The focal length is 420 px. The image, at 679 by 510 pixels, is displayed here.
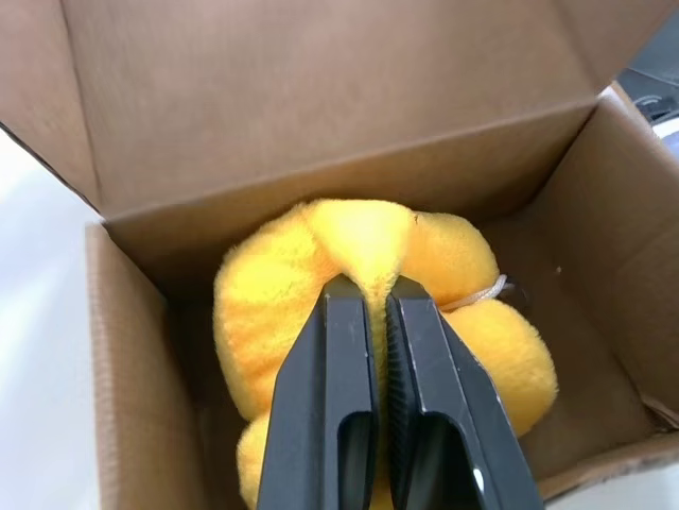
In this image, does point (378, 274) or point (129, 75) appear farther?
point (129, 75)

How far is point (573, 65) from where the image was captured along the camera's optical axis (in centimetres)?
12.6

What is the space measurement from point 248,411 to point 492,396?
0.203 ft

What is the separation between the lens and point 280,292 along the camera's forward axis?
0.334 ft

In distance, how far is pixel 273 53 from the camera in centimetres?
12.1

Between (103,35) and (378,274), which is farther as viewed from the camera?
(103,35)

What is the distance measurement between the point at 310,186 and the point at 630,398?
129mm

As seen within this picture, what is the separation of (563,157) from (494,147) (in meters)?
0.03

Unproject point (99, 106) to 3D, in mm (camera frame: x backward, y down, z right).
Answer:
(-114, -42, -67)

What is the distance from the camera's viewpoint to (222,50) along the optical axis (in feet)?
0.40

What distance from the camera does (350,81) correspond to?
119 millimetres

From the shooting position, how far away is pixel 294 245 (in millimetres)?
105

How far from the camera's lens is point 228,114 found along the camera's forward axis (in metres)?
0.11

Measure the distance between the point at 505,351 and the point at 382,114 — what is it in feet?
0.23

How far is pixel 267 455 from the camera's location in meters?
0.05

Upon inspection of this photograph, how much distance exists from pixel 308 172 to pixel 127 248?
5.3 cm

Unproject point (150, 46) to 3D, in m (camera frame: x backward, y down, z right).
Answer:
(-0.120, -0.062, -0.056)

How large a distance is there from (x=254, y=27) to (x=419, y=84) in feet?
0.17

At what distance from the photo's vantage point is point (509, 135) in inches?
4.86

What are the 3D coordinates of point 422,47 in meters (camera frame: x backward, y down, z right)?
(-0.125, -0.063, 0.025)
